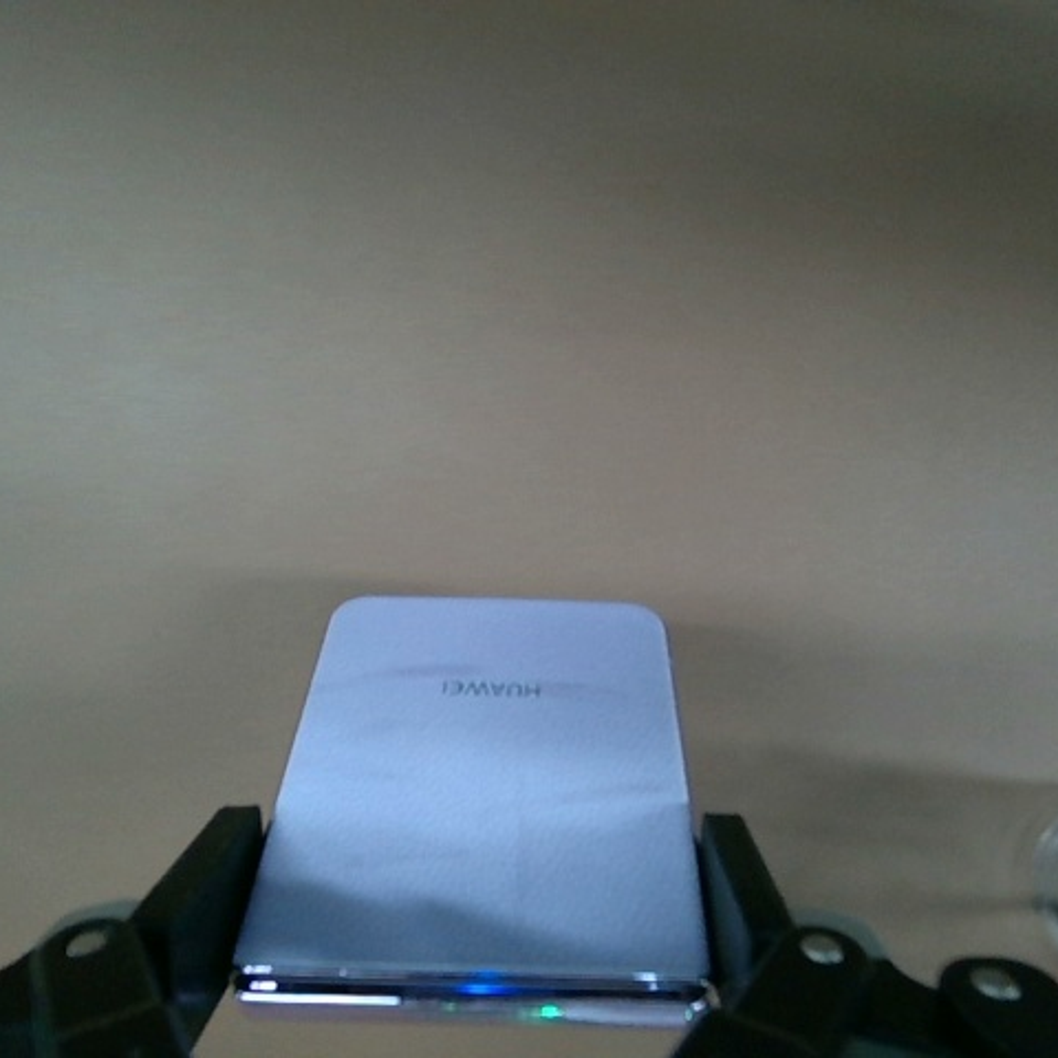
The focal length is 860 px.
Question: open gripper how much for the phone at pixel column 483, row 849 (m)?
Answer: I'd estimate 0.072m.

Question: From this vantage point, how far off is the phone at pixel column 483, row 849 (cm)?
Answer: The depth is 14.1cm.

